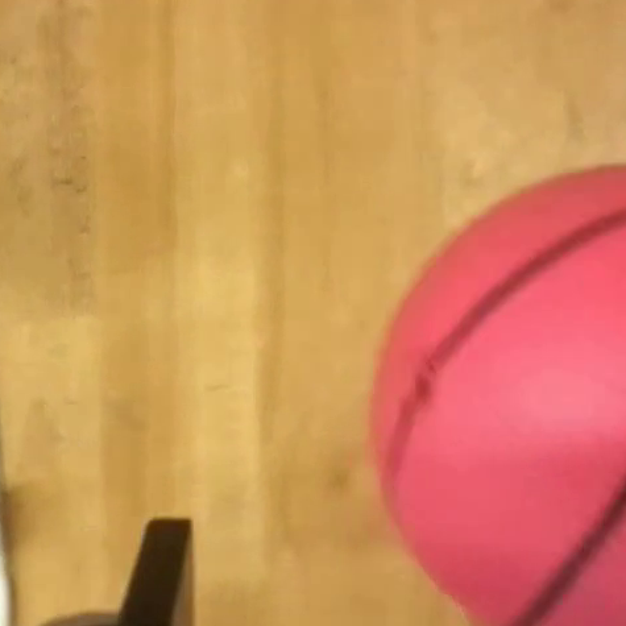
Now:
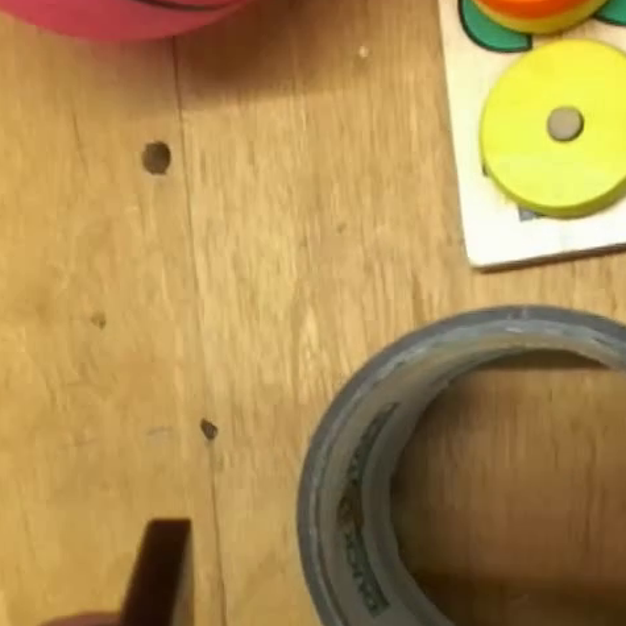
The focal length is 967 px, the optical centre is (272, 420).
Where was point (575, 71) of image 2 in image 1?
out of view
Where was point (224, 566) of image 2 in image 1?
out of view
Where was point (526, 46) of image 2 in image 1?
out of view
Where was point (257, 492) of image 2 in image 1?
out of view
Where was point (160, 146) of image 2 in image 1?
out of view
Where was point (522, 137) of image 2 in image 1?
out of view
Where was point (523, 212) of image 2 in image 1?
out of view
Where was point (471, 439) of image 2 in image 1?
out of view
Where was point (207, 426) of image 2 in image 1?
out of view
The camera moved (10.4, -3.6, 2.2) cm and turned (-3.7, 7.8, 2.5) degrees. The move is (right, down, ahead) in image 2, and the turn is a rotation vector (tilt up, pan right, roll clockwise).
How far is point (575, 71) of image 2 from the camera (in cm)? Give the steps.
Same point in image 1: out of view, so can't triangulate
Depth ~ 20.4 cm
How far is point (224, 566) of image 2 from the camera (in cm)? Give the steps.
Same point in image 1: out of view, so can't triangulate
Depth ~ 27.0 cm
